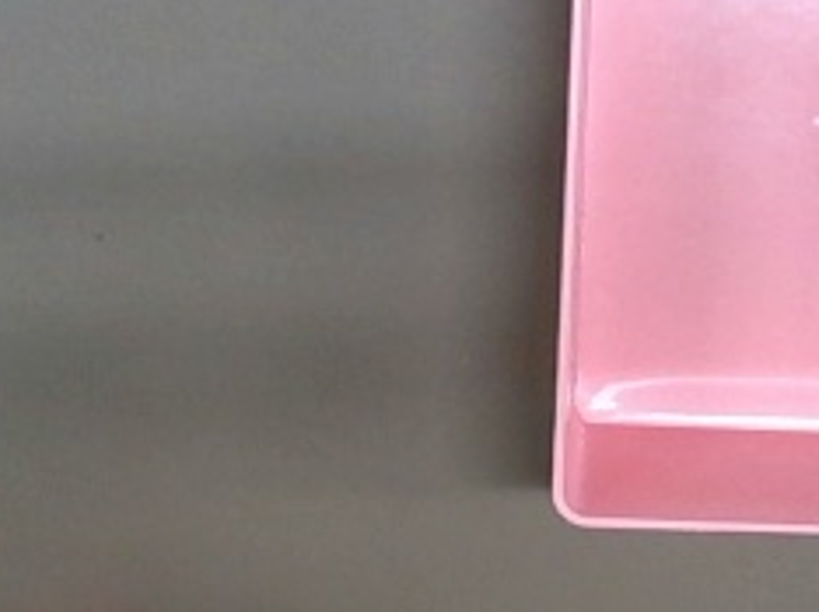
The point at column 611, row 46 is 0 mm above the work surface.
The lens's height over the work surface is 635 mm.
